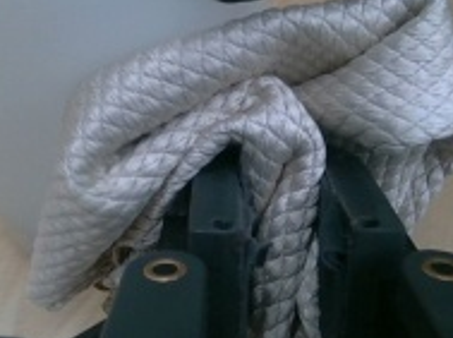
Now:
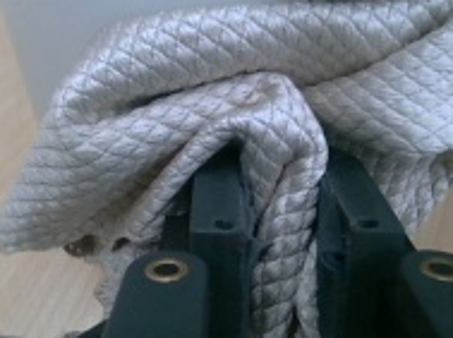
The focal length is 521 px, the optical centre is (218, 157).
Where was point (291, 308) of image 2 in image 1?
moved
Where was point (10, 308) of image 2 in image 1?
out of view
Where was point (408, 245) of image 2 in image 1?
on the gripper
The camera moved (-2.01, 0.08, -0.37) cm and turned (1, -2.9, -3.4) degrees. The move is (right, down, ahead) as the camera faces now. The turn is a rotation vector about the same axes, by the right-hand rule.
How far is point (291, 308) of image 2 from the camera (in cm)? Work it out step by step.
In image 1: it moved, so can't triangulate
Depth by eye ≈ 9.1 cm
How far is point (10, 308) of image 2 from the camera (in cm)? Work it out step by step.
In image 1: out of view, so can't triangulate
Depth by eye ≈ 15.8 cm
